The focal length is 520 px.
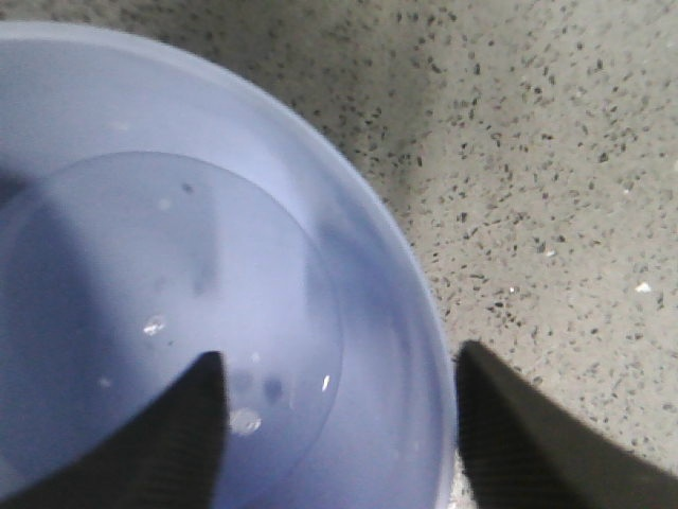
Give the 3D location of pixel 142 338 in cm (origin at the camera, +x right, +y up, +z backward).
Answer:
(-6.2, -2.9, -16.0)

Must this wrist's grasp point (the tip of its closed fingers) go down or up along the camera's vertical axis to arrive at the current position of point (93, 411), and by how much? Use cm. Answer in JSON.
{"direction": "down", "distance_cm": 2.1}

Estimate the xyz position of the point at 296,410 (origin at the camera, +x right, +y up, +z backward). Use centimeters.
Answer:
(-1.5, -5.3, -16.4)

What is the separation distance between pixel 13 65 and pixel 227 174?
2.23 inches

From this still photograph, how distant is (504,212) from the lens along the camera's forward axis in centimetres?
17.1

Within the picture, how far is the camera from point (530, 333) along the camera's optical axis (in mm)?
176

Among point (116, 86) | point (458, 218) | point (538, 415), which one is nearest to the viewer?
point (538, 415)

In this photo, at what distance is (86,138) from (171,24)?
45 millimetres

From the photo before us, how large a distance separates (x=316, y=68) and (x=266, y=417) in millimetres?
111

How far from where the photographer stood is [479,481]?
91 mm

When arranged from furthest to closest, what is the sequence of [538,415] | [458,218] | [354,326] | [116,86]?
[458,218] → [354,326] → [116,86] → [538,415]

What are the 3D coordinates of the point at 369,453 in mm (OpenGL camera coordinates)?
(7, -53, -132)

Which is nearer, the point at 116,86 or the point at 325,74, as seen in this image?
the point at 116,86

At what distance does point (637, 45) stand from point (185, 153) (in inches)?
5.69

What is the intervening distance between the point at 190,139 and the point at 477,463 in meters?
0.11

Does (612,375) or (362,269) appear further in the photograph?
(612,375)

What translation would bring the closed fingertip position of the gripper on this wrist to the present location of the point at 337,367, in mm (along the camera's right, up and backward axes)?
(-2, -7, -43)

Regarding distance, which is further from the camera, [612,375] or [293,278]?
[612,375]

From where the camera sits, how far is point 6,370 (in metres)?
0.16

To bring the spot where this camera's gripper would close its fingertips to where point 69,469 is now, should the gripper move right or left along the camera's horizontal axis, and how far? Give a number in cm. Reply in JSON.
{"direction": "left", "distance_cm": 3.8}

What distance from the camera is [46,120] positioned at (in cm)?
13.6

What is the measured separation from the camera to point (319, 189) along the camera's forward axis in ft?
0.49

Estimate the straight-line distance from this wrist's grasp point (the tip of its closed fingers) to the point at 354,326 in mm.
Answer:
34

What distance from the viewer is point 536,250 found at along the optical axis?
173 millimetres

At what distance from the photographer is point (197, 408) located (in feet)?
0.30

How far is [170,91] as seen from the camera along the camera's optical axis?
12.8 centimetres
